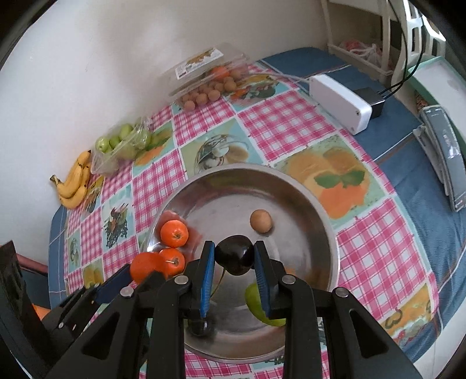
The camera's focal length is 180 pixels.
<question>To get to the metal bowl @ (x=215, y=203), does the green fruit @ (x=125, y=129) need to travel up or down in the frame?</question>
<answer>down</answer>
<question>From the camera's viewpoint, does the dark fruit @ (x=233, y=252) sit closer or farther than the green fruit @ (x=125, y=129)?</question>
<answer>closer</answer>
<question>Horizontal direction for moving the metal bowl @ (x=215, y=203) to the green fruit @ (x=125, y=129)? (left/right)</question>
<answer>left</answer>
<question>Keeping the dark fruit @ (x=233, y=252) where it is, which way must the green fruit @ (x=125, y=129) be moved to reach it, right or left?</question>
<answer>right</answer>
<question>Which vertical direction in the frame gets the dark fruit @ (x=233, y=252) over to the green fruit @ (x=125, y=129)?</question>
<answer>up</answer>
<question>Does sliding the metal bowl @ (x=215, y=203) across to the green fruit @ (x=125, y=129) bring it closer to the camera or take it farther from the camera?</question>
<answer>farther</answer>
